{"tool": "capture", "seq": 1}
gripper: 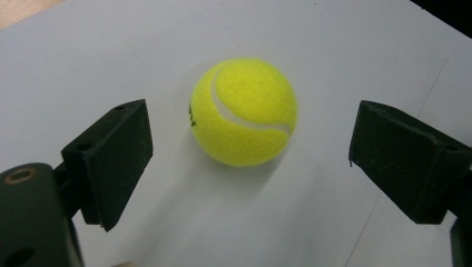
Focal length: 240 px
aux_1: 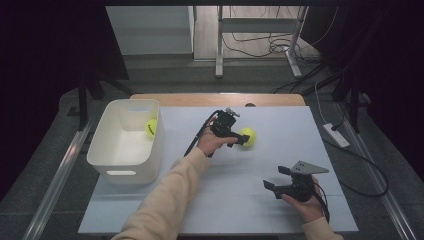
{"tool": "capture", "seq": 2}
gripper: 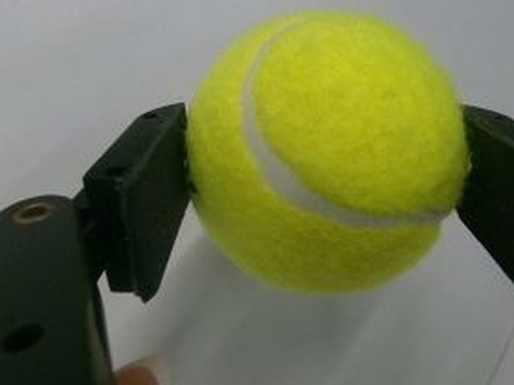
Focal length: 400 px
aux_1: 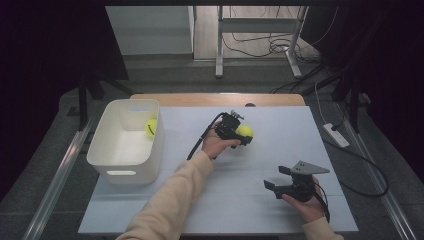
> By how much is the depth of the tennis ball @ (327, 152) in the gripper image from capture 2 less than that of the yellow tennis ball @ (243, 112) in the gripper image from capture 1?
1.6 inches.
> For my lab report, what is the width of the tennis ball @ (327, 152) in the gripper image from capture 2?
About 2.7 inches.
